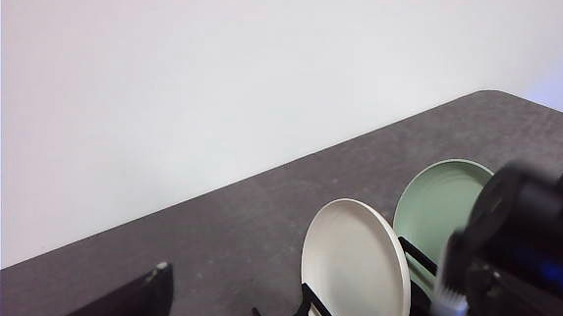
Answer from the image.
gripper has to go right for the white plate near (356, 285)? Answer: yes
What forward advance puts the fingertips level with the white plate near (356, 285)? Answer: Measured along the approach axis, the fingertips are short of the white plate near (356, 285) by 361 millimetres.
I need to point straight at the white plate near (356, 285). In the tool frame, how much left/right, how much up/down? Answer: Aligning the claw with the white plate near (356, 285) in the end effector's frame takes 43 millimetres right and 238 millimetres down.
